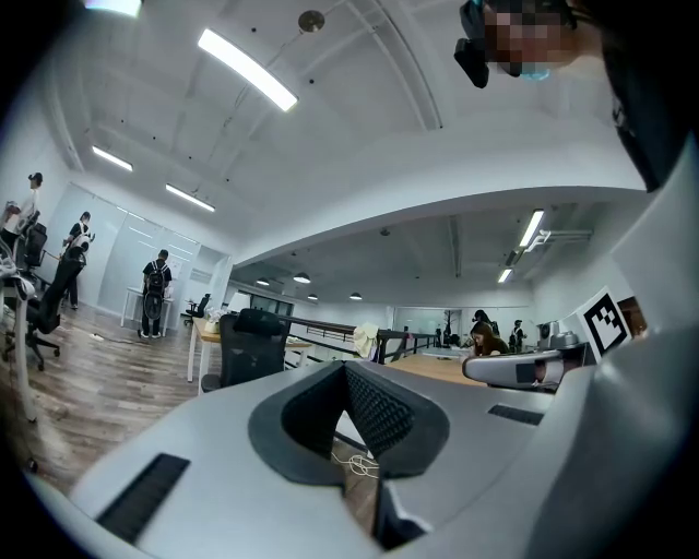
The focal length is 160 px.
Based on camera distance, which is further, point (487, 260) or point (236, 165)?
point (487, 260)

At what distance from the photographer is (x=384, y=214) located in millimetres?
1622

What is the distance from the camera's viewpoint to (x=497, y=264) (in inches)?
173.41

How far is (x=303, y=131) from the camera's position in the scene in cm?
205.6

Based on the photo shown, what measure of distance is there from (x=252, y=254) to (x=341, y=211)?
2.601 meters

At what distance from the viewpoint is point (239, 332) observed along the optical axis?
100.0cm

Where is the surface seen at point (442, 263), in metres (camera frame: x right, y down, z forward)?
(3.220, -0.555, 4.998)

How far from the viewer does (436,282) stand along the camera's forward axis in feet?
19.842

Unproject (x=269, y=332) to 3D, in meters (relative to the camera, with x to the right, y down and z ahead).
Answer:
(-0.571, 0.390, 1.134)

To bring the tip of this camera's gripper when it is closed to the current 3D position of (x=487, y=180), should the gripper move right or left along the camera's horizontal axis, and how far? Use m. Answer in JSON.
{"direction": "right", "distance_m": 1.241}

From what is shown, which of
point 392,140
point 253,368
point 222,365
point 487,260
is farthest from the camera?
point 487,260

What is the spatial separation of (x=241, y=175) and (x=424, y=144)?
3650 mm

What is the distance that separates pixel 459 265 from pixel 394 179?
4.547 metres

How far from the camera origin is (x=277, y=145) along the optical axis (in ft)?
7.636

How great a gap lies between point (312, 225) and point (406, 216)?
137.0cm

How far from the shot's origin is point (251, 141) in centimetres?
220.7

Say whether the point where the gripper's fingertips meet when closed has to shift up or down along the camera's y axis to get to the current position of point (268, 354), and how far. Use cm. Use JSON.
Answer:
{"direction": "down", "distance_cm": 47.7}

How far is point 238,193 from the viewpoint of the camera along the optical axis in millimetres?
3516

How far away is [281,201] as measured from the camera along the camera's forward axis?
11.344 ft

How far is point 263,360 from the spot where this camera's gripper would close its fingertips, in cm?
118.3

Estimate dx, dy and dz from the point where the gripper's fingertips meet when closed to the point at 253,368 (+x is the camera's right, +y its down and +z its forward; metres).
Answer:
(-0.616, 0.532, 0.822)

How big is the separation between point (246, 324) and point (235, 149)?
11.334ft

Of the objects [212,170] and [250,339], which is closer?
[250,339]

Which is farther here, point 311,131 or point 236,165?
point 236,165

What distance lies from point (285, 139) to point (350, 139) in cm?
111.3

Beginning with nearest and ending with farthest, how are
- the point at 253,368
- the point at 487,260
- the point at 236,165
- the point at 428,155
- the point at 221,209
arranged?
the point at 253,368, the point at 428,155, the point at 236,165, the point at 221,209, the point at 487,260

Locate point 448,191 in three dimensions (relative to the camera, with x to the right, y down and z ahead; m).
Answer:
(0.938, -0.815, 1.260)
